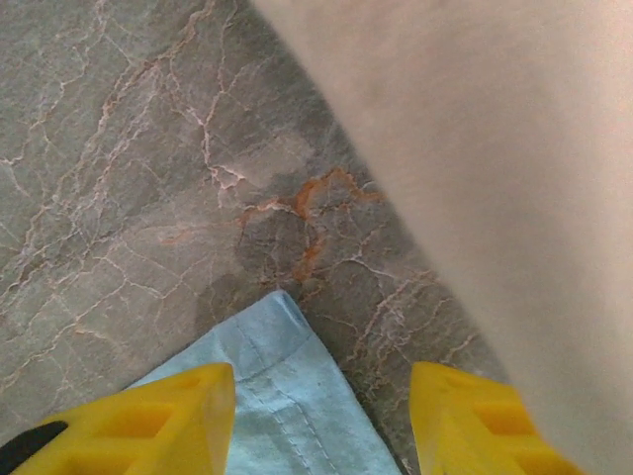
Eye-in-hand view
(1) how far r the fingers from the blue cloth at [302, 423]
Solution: 0.019 m
